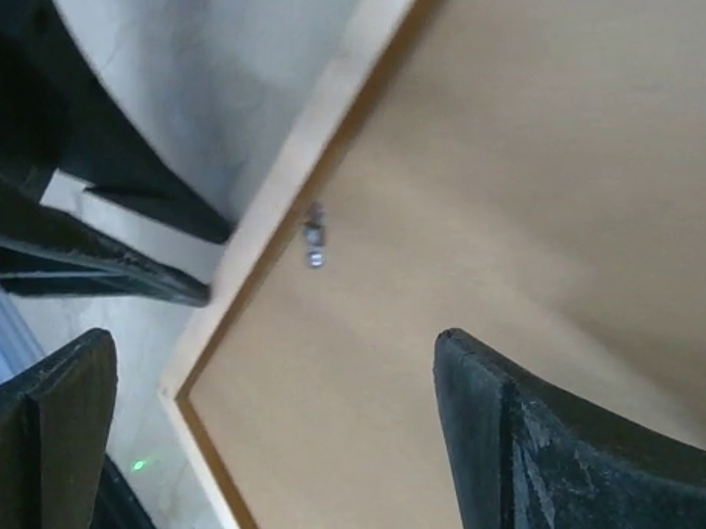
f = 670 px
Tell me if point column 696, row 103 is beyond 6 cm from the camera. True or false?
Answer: True.
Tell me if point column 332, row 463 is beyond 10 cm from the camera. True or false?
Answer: True.
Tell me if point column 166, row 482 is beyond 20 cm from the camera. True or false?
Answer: True.
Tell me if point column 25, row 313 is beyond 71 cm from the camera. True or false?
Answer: False.
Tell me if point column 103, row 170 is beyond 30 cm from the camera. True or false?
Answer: False.
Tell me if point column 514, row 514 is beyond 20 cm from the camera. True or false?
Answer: False.
